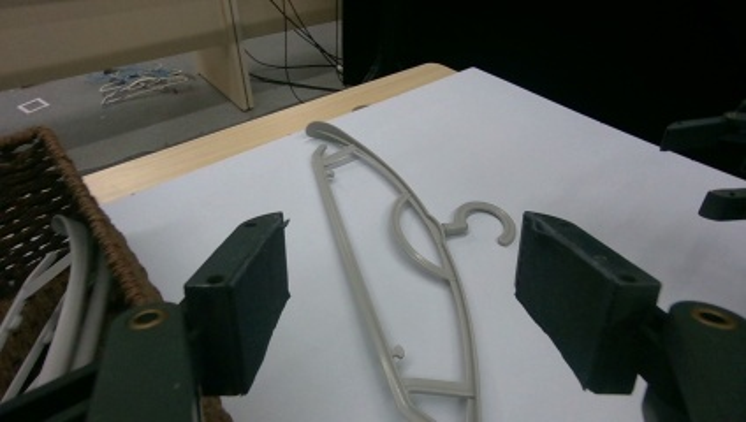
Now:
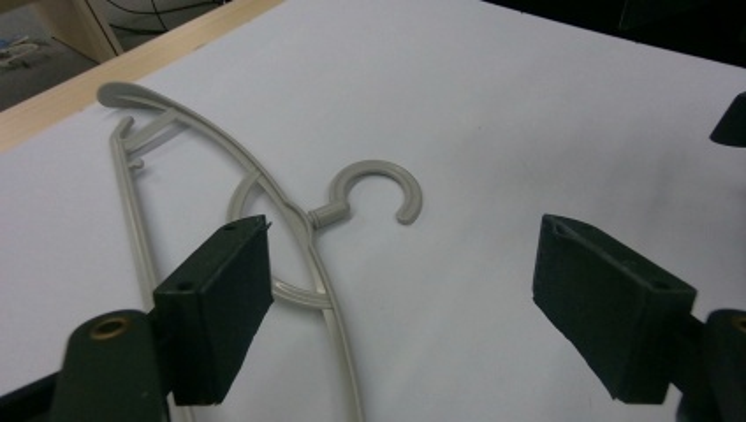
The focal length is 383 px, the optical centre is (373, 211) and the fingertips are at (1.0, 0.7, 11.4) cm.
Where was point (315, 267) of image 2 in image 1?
[445, 256]
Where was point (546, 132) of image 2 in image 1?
[609, 209]
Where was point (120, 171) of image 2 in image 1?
[320, 177]
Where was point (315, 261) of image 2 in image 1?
[446, 252]
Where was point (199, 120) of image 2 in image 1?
[370, 154]
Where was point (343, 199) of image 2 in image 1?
[464, 221]
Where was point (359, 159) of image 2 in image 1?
[476, 199]
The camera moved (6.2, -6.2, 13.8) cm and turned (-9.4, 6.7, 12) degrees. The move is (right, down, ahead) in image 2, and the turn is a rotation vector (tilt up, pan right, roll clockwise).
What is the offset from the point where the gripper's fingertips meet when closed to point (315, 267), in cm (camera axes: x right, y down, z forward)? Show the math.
In image 1: (445, 256)
Lens distortion: small
Without the rotation = (445, 256) rotated by (9.4, -6.7, -12) degrees = (401, 182)
Parallax in x = 401 - 315 = 86 px
Pixels from centre = 401 - 373 = 28 px
Depth = (focal length × move right - pixels from centre × move ahead) / parallax = (383 × 6.2 - 28 × 13.8) / 86 = (2374.6 - 386.4) / 86 = 1988.2 / 86 = 23.1 cm
Right of the camera = (x - centre x) × depth / focal length = (315 - 373) × 23.1 / 383 = -3.5 cm
Down from the camera = (y - centre y) × depth / focal length = (267 - 211) × 23.1 / 383 = 3.4 cm
From the fingertips = (right, down, depth) - fingertips = (-3.5, 3.4, 23.1) - (1.0, 0.7, 11.4) = (-4.5, 2.7, 11.7) cm
Between the fingers? no
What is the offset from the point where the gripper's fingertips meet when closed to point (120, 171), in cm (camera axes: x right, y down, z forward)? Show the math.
In image 1: (320, 177)
Lens distortion: small
Without the rotation = (320, 177) rotated by (9.4, -6.7, -12) degrees = (258, 128)
Parallax in x = 258 - 120 = 138 px
Pixels from centre = 258 - 373 = -115 px
Depth = (focal length × move right - pixels from centre × move ahead) / parallax = (383 × 6.2 - (-115) × 13.8) / 138 = (2374.6 - (-1587)) / 138 = 3961.6 / 138 = 28.7 cm
Right of the camera = (x - centre x) × depth / focal length = (120 - 373) × 28.7 / 383 = -19.0 cm
Down from the camera = (y - centre y) × depth / focal length = (171 - 211) × 28.7 / 383 = -3.0 cm
From the fingertips = (right, down, depth) - fingertips = (-19.0, -3.0, 28.7) - (1.0, 0.7, 11.4) = (-20.0, -3.7, 17.3) cm
Between the fingers? no
